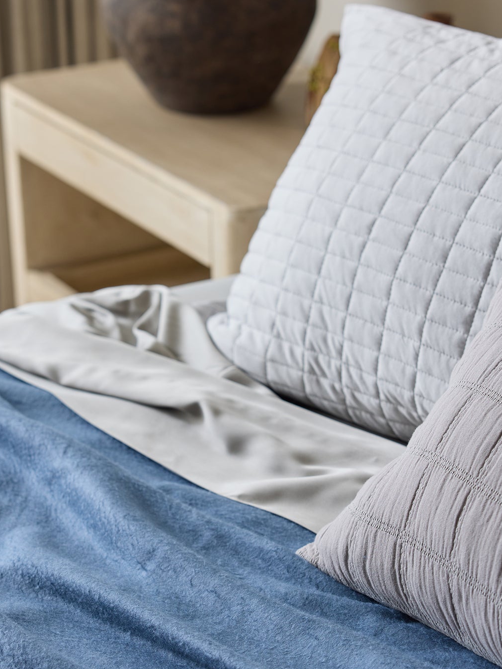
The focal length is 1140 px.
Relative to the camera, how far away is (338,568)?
766 mm

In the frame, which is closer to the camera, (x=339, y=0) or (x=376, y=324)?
(x=376, y=324)

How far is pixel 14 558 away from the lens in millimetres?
794

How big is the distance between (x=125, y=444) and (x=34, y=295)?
117cm

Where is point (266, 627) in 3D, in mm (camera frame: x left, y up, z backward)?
(-10, -186, -718)

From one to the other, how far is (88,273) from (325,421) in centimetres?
120

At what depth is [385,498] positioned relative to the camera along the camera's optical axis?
0.74m

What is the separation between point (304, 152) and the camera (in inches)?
40.7

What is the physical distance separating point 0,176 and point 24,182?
17.2 inches

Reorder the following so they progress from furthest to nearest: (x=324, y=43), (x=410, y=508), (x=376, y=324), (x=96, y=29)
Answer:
1. (x=96, y=29)
2. (x=324, y=43)
3. (x=376, y=324)
4. (x=410, y=508)

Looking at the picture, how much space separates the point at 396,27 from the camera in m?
1.07

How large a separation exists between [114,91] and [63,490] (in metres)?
1.25

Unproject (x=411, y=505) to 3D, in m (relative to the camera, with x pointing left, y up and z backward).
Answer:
(-0.10, -0.11, -0.72)

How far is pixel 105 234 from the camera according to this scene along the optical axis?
2177 millimetres

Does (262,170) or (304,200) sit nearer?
(304,200)

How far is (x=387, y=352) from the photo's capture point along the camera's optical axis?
0.93 metres

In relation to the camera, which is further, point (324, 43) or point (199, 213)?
point (324, 43)

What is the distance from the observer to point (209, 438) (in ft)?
3.19

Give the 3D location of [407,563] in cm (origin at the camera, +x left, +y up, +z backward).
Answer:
(-10, -14, -71)

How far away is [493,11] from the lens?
5.89 feet

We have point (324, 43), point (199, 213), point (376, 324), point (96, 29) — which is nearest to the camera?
point (376, 324)

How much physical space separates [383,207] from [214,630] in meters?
0.39

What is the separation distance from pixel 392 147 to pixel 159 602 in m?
0.43
